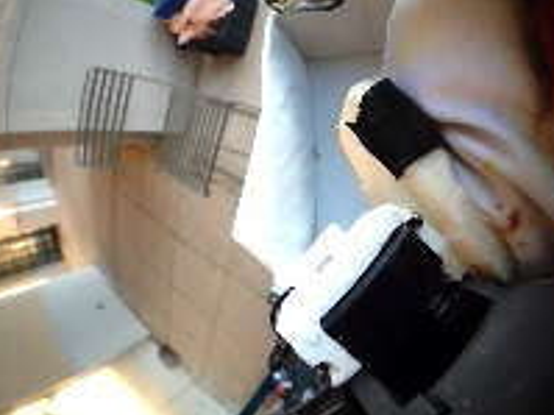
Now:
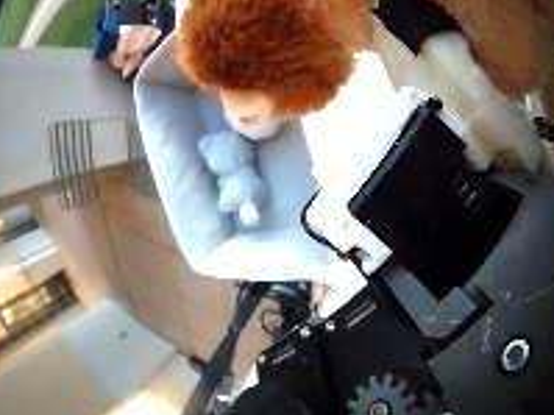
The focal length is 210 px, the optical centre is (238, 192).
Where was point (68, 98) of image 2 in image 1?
[115, 48]
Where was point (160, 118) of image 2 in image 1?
[282, 77]
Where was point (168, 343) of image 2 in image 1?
[143, 326]
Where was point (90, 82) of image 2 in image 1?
[143, 38]
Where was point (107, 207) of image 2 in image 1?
[119, 174]
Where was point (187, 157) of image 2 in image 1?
[297, 139]
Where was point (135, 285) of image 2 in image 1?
[126, 260]
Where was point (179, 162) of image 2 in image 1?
[289, 142]
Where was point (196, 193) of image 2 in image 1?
[296, 188]
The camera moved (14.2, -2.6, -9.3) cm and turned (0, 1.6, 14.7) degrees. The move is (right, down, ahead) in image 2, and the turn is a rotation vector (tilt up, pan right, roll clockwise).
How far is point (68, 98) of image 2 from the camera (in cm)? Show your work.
In image 1: (115, 48)
Lens distortion: too large to triangulate
Depth ≈ 95.6 cm
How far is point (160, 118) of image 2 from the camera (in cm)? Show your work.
In image 1: (282, 77)
Lens distortion: too large to triangulate
Depth ≈ 33.1 cm
